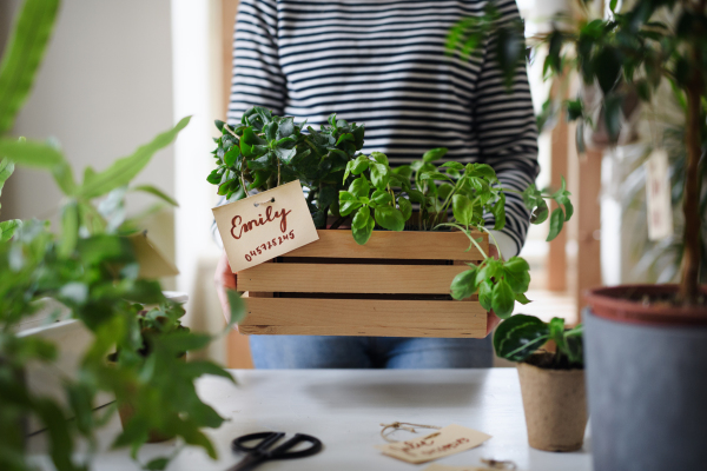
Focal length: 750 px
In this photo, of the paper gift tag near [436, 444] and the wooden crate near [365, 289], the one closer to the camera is the paper gift tag.
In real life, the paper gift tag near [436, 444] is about 10.6 centimetres long.
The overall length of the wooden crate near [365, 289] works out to 28.3 centimetres.
